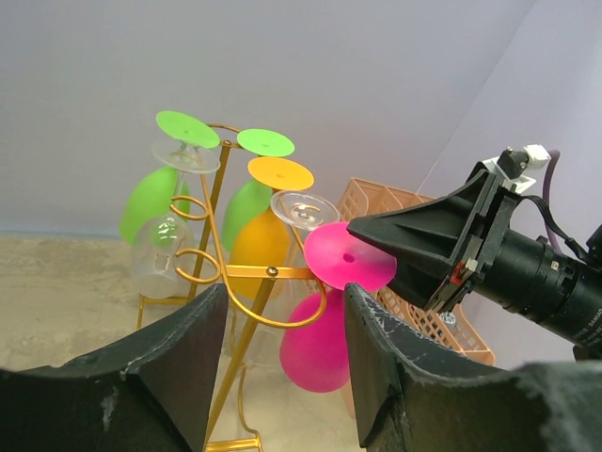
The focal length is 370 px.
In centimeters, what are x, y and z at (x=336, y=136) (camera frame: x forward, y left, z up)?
(82.3, -6.8, 20.9)

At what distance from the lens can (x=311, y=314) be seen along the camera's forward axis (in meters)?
0.297

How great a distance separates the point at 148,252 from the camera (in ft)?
1.349

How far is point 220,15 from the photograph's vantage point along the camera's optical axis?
0.587 meters

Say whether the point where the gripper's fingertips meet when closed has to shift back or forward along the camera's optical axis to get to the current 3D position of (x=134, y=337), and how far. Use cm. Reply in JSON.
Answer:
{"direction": "back", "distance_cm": 5.8}

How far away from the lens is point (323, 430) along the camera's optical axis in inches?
21.96

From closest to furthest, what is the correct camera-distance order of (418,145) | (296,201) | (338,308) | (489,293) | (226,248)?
1. (489,293)
2. (338,308)
3. (296,201)
4. (226,248)
5. (418,145)

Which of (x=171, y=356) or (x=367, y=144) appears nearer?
(x=171, y=356)

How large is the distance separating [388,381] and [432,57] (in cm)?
87.0

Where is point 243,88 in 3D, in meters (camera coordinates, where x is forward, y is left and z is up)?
(0.673, 0.116, 0.260)

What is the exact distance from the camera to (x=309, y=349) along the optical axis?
1.068 feet

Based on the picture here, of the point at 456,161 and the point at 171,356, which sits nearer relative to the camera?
the point at 171,356

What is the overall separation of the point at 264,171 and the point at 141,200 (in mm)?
164

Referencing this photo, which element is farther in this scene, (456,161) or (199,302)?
(456,161)

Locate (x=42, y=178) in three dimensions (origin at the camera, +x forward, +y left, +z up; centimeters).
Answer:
(62.4, 45.4, 8.8)

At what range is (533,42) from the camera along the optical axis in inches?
31.66

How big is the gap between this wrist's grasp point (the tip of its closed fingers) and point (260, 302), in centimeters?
15.4

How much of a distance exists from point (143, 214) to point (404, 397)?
0.439 m

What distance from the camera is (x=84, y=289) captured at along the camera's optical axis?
0.595 m

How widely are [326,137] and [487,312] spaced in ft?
1.826

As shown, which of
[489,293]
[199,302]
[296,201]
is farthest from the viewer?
[296,201]

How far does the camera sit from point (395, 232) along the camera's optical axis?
0.886 ft

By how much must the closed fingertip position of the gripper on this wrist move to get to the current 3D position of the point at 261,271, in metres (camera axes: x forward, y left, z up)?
(0.130, 0.025, -0.007)

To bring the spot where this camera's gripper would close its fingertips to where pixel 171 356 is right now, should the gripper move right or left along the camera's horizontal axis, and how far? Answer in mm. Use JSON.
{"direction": "left", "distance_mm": 22}

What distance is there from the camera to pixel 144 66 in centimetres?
58.7

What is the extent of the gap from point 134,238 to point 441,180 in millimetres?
817

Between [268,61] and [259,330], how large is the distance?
0.490m
